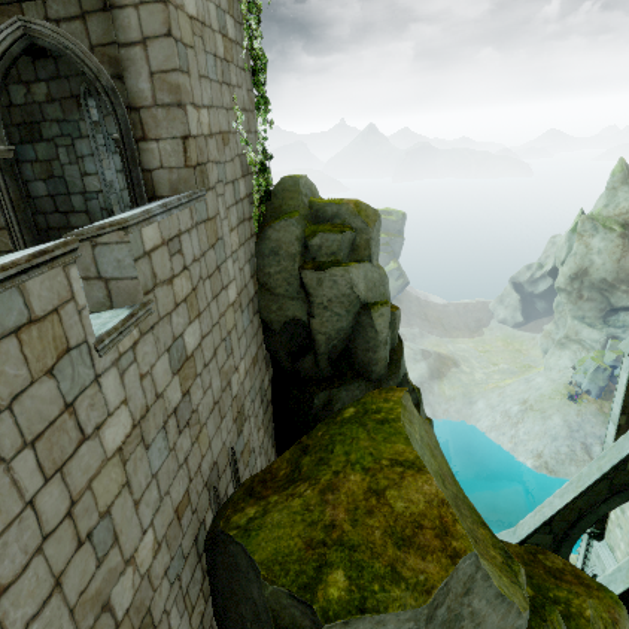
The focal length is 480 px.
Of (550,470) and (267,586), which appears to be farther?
(550,470)

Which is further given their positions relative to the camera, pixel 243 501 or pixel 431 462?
pixel 431 462

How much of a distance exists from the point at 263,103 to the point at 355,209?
298cm

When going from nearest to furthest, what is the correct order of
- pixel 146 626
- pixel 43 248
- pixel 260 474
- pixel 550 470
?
pixel 43 248
pixel 146 626
pixel 260 474
pixel 550 470

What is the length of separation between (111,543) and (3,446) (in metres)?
1.60

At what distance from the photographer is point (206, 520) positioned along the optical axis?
6.17 metres

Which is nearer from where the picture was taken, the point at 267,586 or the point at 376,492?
the point at 267,586

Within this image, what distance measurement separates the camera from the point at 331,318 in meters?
9.20

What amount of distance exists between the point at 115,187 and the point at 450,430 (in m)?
68.6

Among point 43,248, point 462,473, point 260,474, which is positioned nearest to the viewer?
point 43,248

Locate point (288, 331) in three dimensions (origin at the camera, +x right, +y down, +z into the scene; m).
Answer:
(-0.55, 0.38, 9.63)

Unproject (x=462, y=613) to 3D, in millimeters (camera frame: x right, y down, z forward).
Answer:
(1547, 3146, 4846)

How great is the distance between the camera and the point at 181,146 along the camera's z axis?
618cm

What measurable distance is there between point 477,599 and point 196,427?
3.76 metres

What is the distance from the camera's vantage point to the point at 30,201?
10.5 metres

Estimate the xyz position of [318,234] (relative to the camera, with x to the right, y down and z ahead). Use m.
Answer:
(0.04, -1.45, 9.08)

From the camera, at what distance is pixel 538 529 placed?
19.7m

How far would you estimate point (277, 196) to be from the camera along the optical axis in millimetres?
9504

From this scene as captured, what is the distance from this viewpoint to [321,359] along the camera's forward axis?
31.5ft

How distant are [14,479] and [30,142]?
9403mm

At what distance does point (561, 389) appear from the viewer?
215 ft

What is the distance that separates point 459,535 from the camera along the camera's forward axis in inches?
189

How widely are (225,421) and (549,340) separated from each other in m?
79.2
